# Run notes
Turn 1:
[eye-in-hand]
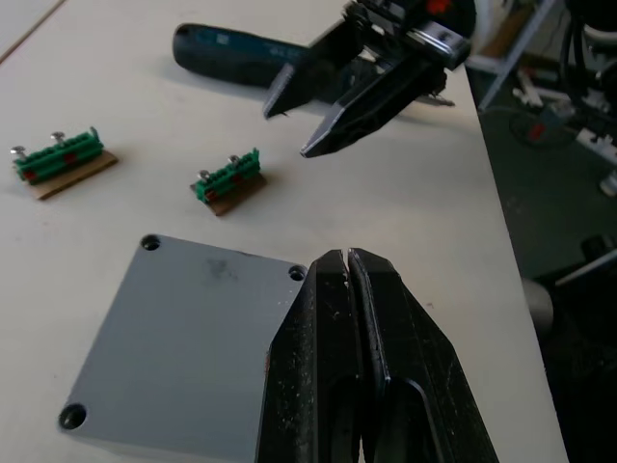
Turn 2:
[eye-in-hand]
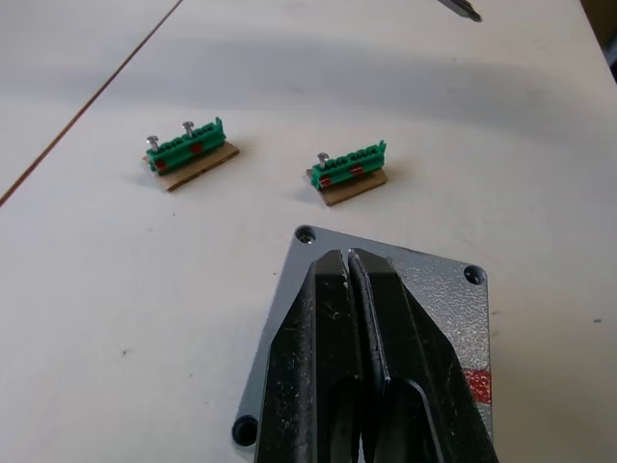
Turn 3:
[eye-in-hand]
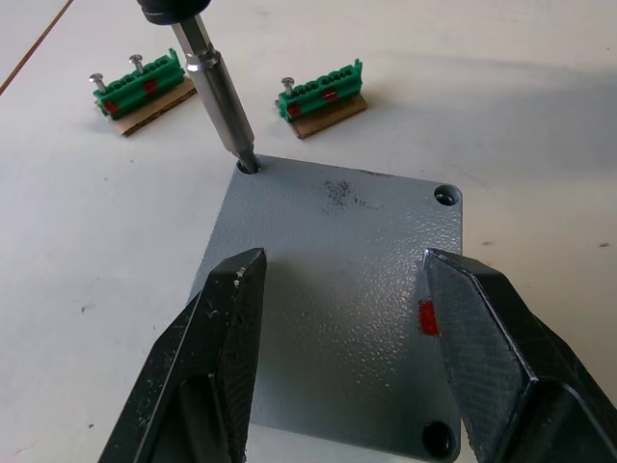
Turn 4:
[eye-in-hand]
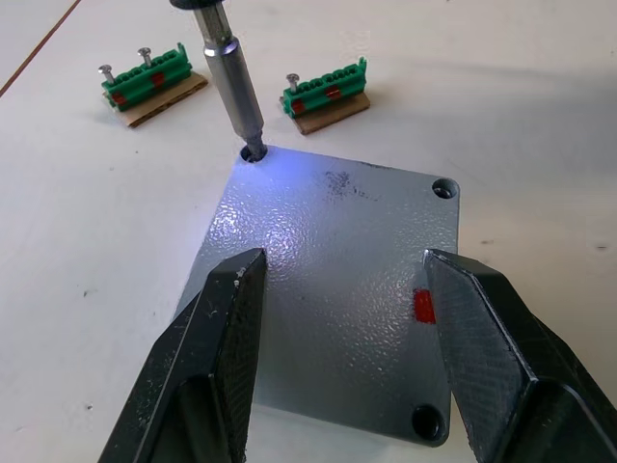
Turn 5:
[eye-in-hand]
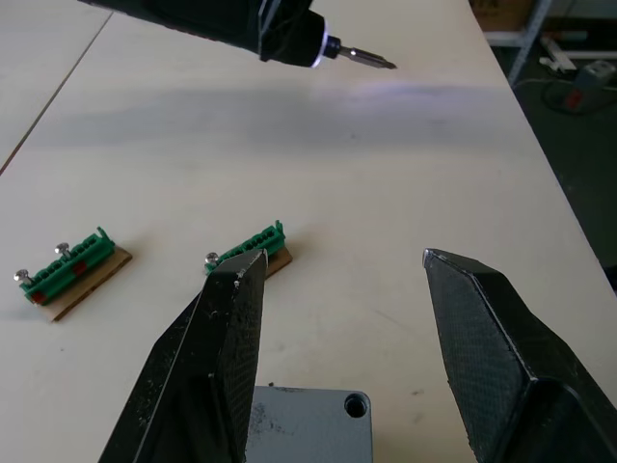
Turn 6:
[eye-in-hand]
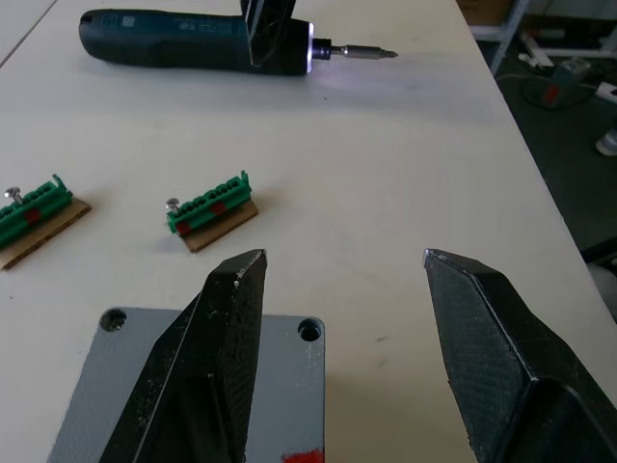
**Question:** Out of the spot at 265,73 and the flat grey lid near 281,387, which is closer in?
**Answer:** flat grey lid near 281,387

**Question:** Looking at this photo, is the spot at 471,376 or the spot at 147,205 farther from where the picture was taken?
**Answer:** spot at 147,205

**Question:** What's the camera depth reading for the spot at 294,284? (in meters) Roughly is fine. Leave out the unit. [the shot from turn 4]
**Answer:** 0.10

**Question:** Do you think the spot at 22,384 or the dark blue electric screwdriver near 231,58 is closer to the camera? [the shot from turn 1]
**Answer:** spot at 22,384

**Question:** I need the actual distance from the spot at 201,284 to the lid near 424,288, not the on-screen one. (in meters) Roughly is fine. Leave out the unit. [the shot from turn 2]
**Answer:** 0.11

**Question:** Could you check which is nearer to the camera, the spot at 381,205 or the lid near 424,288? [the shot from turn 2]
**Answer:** lid near 424,288

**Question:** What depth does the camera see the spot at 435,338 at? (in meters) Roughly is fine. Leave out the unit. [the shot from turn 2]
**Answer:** 0.07

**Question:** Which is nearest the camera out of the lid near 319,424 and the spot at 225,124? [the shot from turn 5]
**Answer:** lid near 319,424

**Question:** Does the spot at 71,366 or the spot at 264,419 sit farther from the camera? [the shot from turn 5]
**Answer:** spot at 71,366

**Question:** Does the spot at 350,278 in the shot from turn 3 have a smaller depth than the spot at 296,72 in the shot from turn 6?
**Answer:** Yep.

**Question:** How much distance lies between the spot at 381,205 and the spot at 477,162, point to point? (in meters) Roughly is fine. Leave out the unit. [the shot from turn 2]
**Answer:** 0.08

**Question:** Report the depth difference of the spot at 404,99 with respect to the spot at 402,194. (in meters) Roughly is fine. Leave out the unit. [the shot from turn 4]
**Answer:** 0.09

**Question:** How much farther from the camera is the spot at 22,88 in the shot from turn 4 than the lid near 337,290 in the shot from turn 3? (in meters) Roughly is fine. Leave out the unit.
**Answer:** 0.12

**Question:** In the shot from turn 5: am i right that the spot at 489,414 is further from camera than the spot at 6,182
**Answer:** Nope.

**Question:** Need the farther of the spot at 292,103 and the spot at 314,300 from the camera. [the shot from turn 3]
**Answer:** spot at 292,103

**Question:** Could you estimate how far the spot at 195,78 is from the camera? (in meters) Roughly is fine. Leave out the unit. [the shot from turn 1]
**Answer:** 0.31

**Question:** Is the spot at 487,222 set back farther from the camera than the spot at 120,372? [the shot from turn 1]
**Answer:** Yep.

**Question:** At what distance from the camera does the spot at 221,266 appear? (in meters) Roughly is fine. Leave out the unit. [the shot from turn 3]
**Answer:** 0.08

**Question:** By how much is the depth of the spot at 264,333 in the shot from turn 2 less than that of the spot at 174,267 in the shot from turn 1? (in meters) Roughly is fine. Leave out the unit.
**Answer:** 0.04

